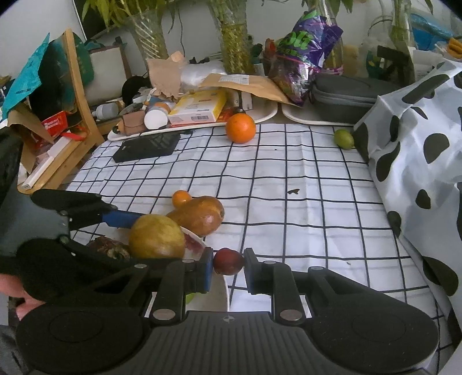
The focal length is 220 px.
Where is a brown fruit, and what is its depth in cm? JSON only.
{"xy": [201, 215], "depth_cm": 23.4}
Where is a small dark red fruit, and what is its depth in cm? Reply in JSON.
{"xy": [228, 262], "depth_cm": 12.2}
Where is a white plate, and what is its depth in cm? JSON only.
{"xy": [265, 108], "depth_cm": 42.4}
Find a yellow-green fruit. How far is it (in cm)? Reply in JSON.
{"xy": [156, 236], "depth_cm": 18.2}
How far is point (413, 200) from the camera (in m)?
0.190
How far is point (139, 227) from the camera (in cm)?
18.8
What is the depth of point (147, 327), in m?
0.051
